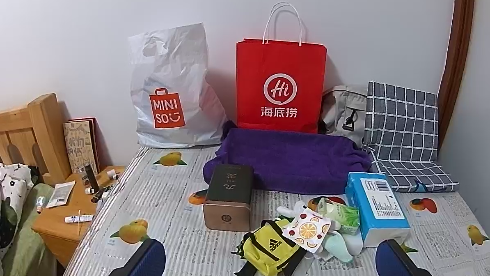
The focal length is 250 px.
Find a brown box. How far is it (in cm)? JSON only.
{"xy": [230, 201], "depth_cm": 41.5}
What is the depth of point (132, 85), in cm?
55.7
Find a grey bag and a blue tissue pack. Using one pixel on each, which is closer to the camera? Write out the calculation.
Grey bag: at (343, 110), depth: about 68.1 cm
Blue tissue pack: at (377, 208), depth: about 42.7 cm
Depths: 42.7 < 68.1
Closer: blue tissue pack
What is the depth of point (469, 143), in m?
0.65
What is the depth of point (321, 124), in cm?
72.7
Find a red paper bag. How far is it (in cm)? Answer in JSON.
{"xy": [279, 88], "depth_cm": 62.7}
